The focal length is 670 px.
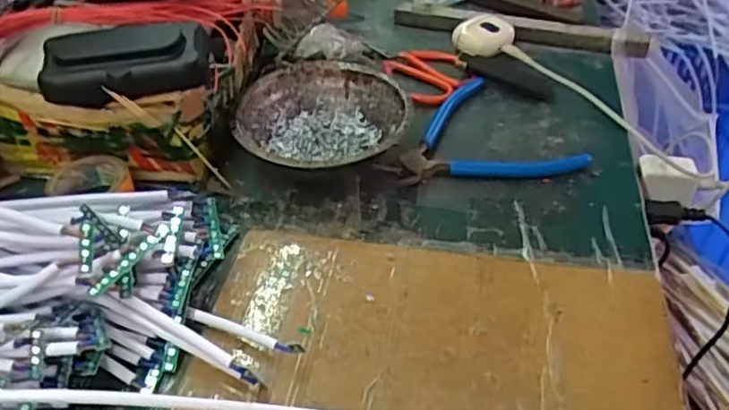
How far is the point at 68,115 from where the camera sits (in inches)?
17.34

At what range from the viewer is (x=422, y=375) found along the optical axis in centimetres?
35.6

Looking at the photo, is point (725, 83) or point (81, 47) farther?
point (725, 83)

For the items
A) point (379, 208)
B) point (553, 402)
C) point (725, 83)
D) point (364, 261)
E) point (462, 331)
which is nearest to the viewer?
point (553, 402)

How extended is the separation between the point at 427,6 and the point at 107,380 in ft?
1.550

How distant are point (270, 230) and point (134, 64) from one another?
0.449 feet

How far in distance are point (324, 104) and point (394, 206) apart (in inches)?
4.63

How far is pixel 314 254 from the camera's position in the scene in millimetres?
421

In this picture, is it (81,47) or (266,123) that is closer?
(81,47)

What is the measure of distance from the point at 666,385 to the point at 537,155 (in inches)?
8.11

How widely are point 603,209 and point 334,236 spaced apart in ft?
0.610

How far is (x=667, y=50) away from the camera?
1.448 metres

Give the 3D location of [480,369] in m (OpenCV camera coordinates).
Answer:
(0.062, 0.088, 0.358)

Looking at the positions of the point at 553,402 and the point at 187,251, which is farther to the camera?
the point at 187,251

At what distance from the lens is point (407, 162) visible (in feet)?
1.579

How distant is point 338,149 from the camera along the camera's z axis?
19.50 inches

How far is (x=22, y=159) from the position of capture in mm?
472

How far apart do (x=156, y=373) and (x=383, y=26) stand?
1.386 feet

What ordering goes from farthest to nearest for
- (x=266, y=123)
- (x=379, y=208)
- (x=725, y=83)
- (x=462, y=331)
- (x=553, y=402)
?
(x=725, y=83)
(x=266, y=123)
(x=379, y=208)
(x=462, y=331)
(x=553, y=402)

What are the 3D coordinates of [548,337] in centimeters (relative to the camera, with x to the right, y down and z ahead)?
(10.3, 7.5, 37.4)

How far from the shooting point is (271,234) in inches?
17.10

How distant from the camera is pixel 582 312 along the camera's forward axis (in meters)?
0.389

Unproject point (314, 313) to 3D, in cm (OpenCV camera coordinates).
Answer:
(-2.9, 6.3, 38.6)
